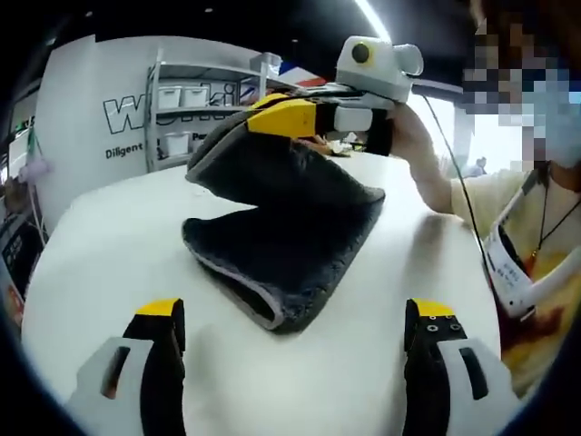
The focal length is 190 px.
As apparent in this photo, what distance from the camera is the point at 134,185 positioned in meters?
0.532

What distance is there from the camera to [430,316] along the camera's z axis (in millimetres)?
74

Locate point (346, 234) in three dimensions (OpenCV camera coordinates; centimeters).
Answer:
(6.7, 2.2, 23.8)

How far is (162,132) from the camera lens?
190.4 cm

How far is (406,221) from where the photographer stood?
30.9 cm

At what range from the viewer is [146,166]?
186.5 centimetres

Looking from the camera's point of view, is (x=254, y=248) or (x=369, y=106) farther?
(x=254, y=248)

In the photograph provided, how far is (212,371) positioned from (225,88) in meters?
3.282

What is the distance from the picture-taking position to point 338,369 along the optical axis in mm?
95

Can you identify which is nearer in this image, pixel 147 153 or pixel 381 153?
pixel 381 153

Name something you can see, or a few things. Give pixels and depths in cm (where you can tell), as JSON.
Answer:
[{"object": "dark grey towel", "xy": [281, 245], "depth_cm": 20.8}, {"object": "white counter", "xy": [110, 273]}]

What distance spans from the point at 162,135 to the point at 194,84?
0.877 metres

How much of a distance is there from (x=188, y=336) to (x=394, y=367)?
151mm

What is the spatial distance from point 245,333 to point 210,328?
2.9 centimetres

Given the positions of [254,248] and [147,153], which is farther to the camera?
[147,153]

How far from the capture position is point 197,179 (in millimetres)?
169

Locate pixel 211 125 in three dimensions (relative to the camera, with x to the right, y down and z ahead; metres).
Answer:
(-1.230, -1.371, 2.455)

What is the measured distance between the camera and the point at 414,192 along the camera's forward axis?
49.9 centimetres
